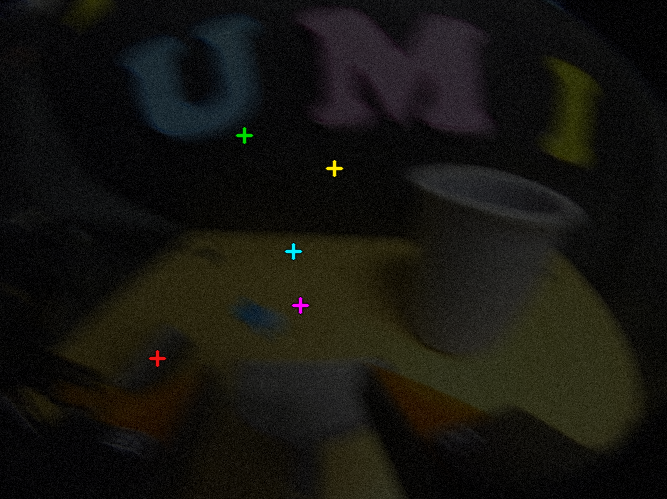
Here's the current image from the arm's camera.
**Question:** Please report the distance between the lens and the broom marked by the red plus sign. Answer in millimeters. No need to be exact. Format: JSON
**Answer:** {"answer_mm": 295}

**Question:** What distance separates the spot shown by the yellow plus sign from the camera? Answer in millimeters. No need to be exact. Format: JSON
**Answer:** {"answer_mm": 570}

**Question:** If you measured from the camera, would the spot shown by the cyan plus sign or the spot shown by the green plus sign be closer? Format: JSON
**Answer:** {"answer": "spot shown by the green plus sign"}

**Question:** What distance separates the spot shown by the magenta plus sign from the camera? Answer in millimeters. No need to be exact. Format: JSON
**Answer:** {"answer_mm": 489}

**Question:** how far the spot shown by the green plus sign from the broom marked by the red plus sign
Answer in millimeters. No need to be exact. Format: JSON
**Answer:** {"answer_mm": 509}

